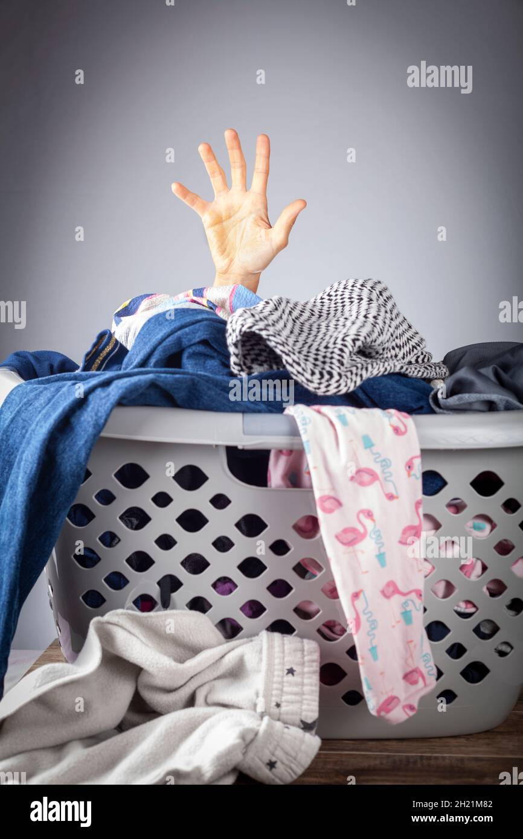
**Of the two, the pink fabric at [368, 541] and the spot at pixel [169, 333], which one is farther back? Use a full sentence.**
Measured from the camera, the farther of the pink fabric at [368, 541] and the spot at pixel [169, 333] is the spot at pixel [169, 333].

**How far does the camera sit from the black and white patterned cloth? Use inches. Use a full sentence.**
From the viewpoint of this photo, the black and white patterned cloth is 41.4 inches away.

**distance from camera to the spot at pixel [52, 683]? Use inches. Tell me briefly.**
The spot at pixel [52, 683] sits 37.0 inches from the camera.

**I'm wondering how far the pink fabric at [368, 541] is from the black and white patterned cloth at [331, 338]. Use inches. Use a full sentence.**
The real-world distance between the black and white patterned cloth at [331, 338] and the pink fabric at [368, 541] is approximately 8.8 inches.

**Depth to the spot at pixel [252, 689], please. Use inches. Use a full sentence.**
The camera is separated from the spot at pixel [252, 689] by 37.6 inches.

